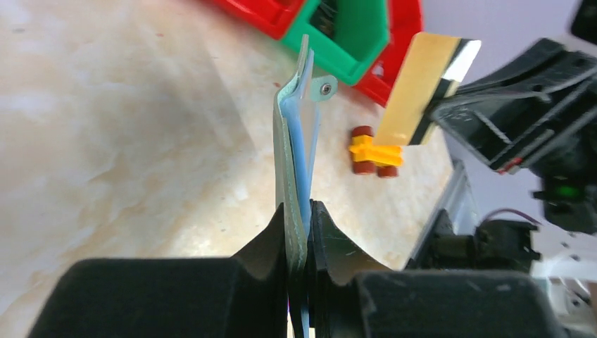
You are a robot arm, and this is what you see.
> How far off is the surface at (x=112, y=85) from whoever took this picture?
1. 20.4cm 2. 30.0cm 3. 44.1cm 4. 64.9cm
1
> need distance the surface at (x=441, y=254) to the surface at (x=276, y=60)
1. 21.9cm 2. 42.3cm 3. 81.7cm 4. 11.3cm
2
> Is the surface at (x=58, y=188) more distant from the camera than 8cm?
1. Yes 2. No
1
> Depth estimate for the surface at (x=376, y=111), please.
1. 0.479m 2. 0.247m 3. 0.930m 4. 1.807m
1
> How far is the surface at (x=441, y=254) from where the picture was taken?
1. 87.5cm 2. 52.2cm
2
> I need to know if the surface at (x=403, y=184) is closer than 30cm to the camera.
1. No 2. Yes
1
